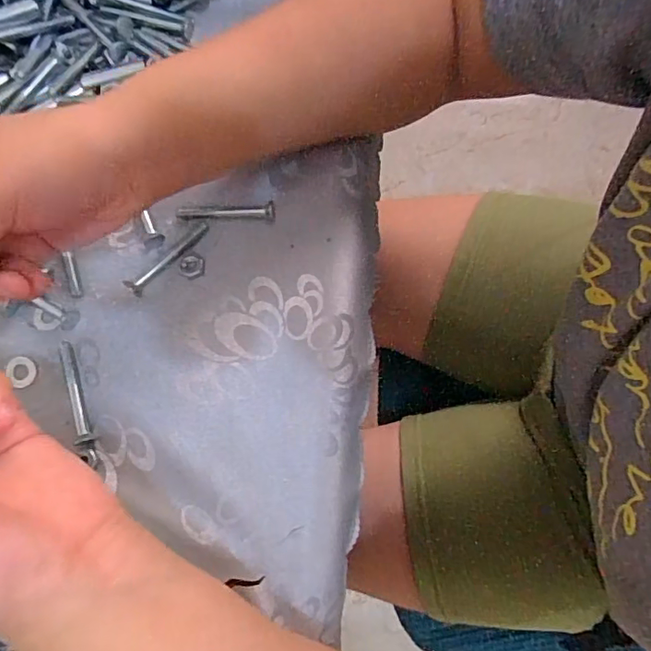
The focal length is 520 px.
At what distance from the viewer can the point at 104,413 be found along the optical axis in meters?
0.271

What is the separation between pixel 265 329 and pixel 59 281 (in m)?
0.117

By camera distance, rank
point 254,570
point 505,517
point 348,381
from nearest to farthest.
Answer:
point 254,570 < point 348,381 < point 505,517

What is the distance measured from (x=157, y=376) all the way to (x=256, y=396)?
0.054 m

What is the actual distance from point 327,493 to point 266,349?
8.2cm

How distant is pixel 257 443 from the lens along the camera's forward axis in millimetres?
268

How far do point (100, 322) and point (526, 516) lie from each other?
37.9cm

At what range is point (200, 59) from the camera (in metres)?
0.233

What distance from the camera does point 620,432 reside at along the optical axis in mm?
283

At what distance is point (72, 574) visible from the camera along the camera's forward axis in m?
0.164

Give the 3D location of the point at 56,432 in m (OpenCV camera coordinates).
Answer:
(-0.139, 0.055, 0.268)

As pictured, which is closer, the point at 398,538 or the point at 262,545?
the point at 262,545

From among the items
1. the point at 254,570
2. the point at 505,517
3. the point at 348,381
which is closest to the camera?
the point at 254,570

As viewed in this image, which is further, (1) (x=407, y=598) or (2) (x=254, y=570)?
(1) (x=407, y=598)

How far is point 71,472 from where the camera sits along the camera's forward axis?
19.4 centimetres

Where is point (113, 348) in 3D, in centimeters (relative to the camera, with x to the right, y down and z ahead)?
(-11.4, 1.2, 27.9)

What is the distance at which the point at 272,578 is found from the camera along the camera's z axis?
10.00 inches

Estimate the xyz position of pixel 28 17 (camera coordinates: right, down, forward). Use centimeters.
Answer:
(-17.1, -17.7, 29.9)

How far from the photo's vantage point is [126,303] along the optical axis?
0.285 metres

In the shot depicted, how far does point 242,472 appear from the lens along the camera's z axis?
26.5 centimetres

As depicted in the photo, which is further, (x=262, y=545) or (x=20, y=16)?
(x=20, y=16)

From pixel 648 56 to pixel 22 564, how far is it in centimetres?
31.6

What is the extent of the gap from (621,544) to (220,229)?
27.0 centimetres
